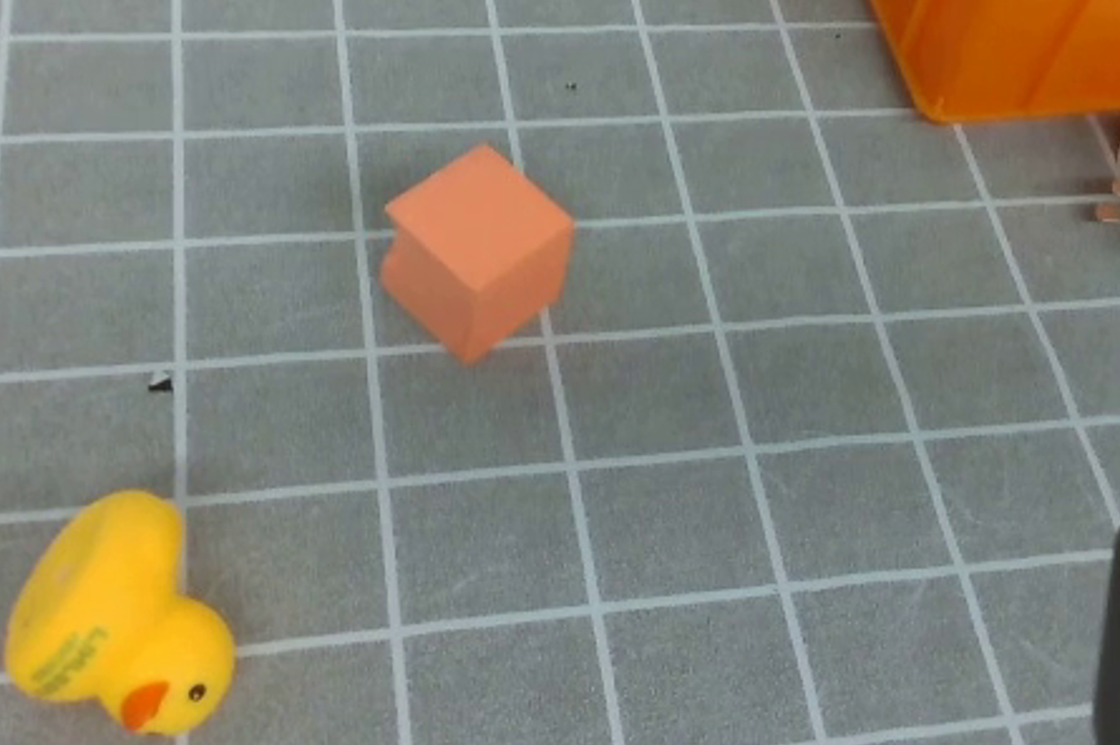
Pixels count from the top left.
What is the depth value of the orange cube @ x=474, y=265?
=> 38.6 centimeters.
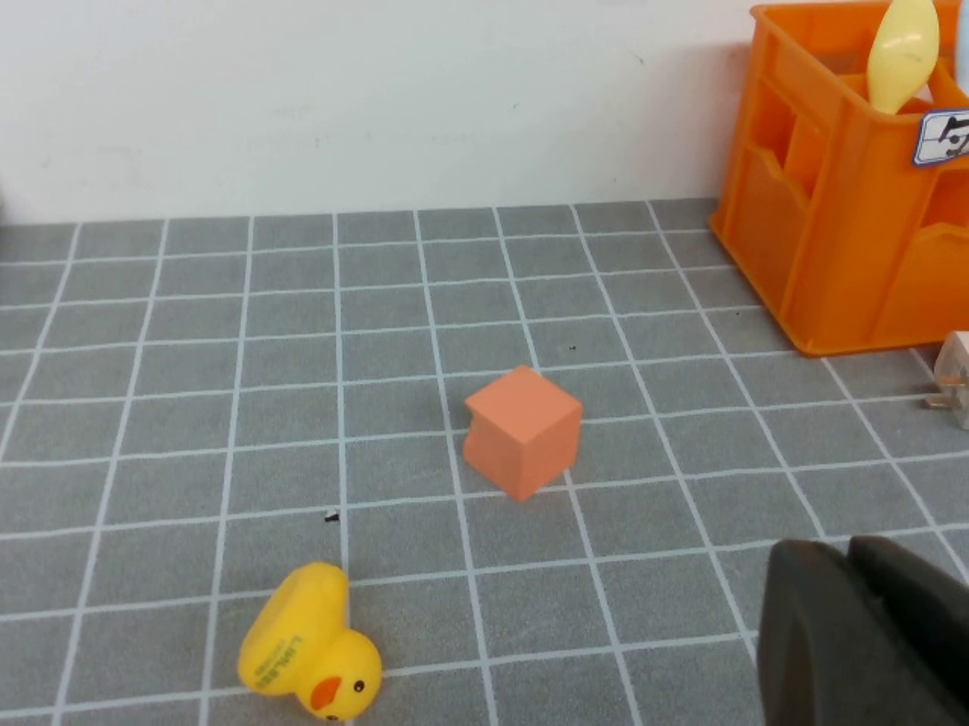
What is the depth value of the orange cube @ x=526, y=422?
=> 37.2 centimeters.
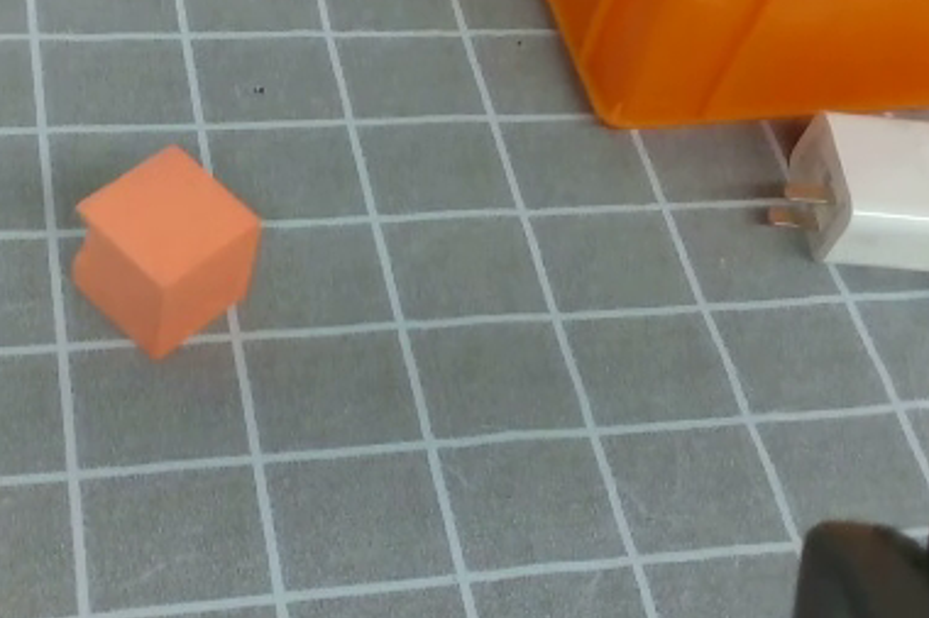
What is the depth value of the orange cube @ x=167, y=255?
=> 38.6 centimeters.
